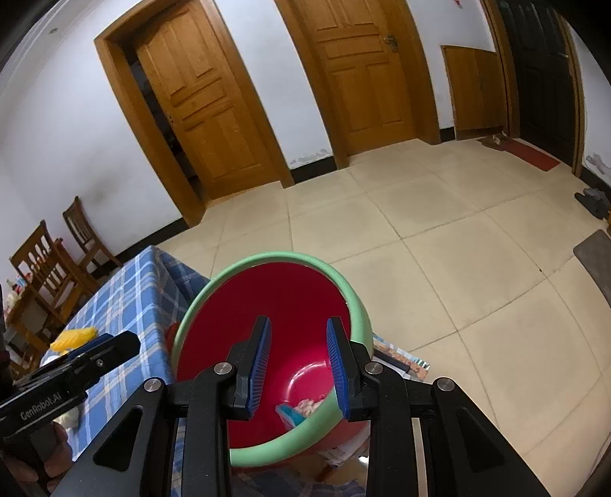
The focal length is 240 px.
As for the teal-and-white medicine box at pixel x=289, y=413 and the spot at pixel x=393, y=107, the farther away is the spot at pixel x=393, y=107.
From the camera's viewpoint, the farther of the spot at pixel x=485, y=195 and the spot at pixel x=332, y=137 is the spot at pixel x=332, y=137.
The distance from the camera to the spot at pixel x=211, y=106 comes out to 161 centimeters.
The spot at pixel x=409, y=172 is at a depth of 146 centimeters.
